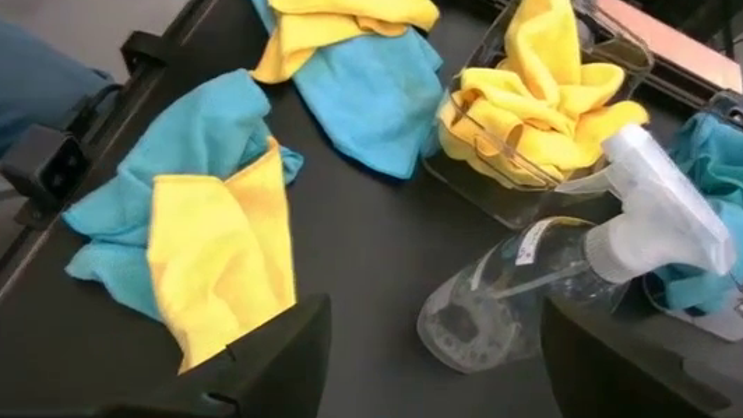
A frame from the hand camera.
> Work out how far left or right the bottle at column 563, row 274 is from the claw.
right: 8.2 centimeters
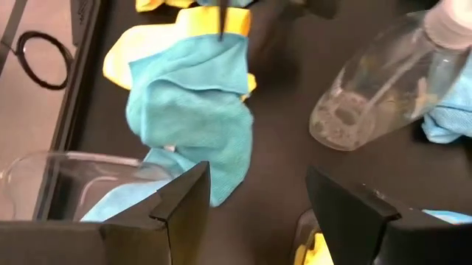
> Work out how far left or right the teal towel at column 111, row 202 is from the claw.
left: 12.3 centimeters
